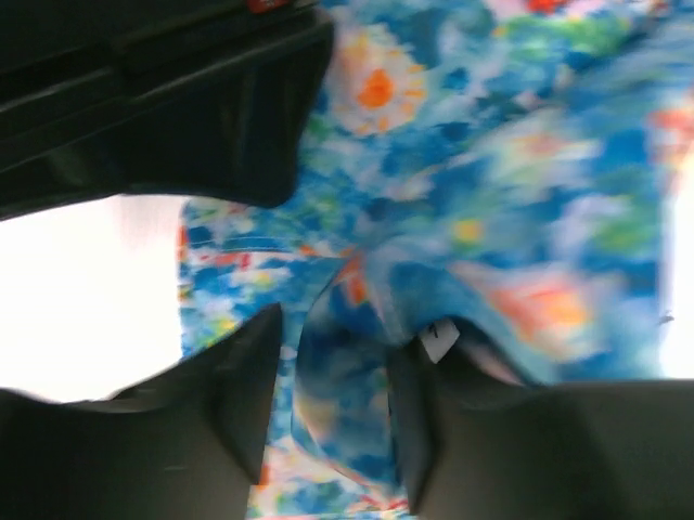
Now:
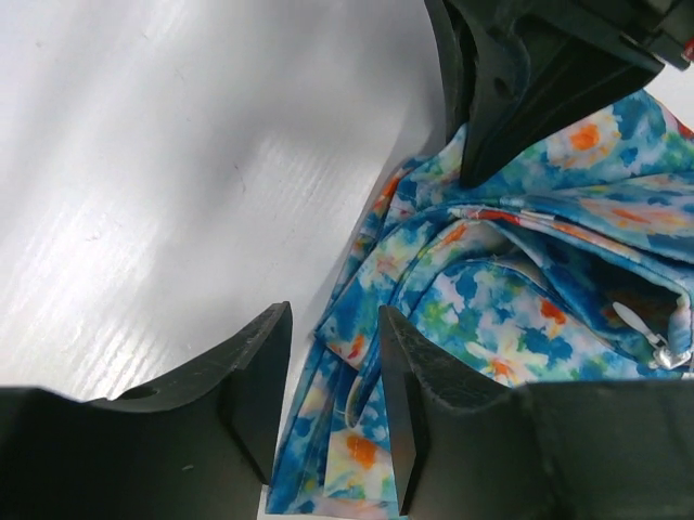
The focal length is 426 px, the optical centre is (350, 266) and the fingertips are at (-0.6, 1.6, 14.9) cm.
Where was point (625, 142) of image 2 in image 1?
[437, 70]
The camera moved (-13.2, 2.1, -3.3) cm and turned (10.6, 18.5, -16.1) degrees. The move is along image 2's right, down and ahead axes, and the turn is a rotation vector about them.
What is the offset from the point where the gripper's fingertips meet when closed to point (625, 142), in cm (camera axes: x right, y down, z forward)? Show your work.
In image 1: (437, 70)
Lens distortion: small
With the camera's turn undone = (437, 70) rotated by (-10.6, -18.5, 16.1) degrees = (334, 173)
Disparity in x = 334 − 625 = -291 px
Pixels from centre = 334 − 350 = -16 px
Depth = (focal length × move right − pixels from centre × move ahead) ÷ disparity = (426 × (-13.2) − (-16) × (-3.3)) ÷ (-291) = (-5623.2 − 52.8) ÷ (-291) = -5676 ÷ (-291) = 19.5 cm
Right of the camera ≈ 12.8 cm
Down from the camera ≈ -5.8 cm
Offset = (right, down, depth) − fingertips = (12.8, -5.8, 19.5) − (-0.6, 1.6, 14.9) = (13.4, -7.4, 4.6) cm
Is that point where the fingertips would close? no
